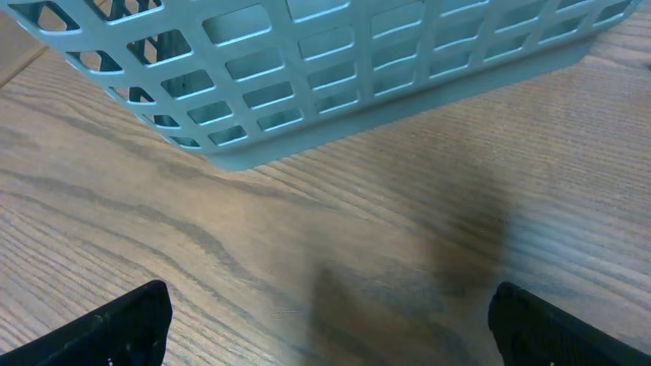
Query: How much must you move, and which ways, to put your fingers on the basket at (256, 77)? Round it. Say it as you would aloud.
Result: Left one inch, up two inches, forward four inches.
